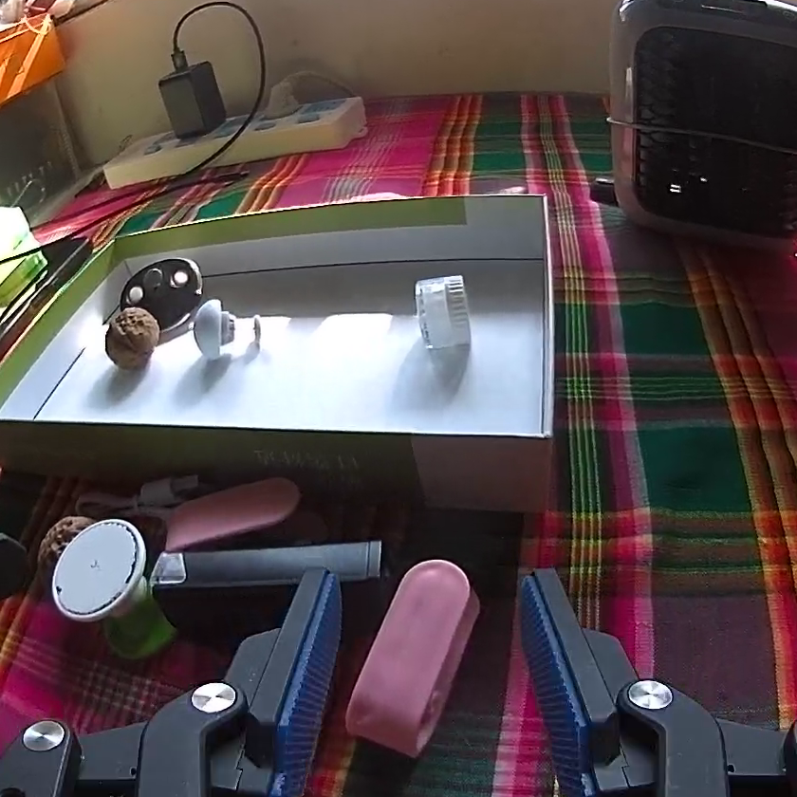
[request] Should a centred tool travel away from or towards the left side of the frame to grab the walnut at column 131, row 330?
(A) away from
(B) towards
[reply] B
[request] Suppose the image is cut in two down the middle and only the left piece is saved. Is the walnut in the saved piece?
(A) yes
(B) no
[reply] A
